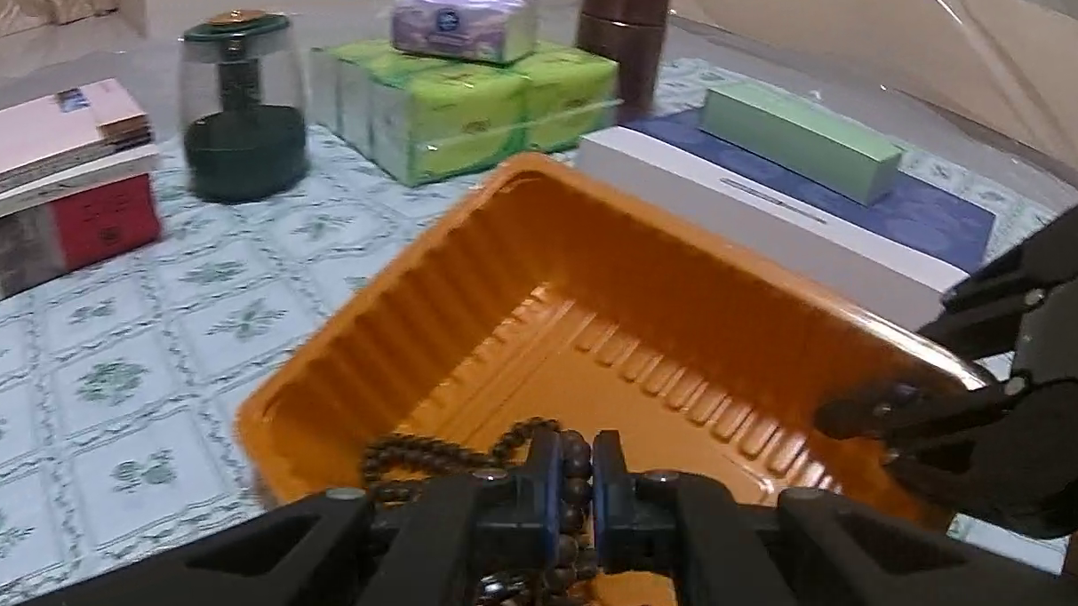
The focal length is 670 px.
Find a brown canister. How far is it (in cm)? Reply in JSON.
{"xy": [623, 10], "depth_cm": 73.6}
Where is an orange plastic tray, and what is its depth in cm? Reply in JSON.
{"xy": [563, 299], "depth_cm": 35.4}
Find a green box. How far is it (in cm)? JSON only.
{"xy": [786, 130], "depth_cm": 58.0}
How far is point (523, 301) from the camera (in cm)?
35.7
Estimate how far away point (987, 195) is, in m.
0.81
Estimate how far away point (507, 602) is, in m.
0.22
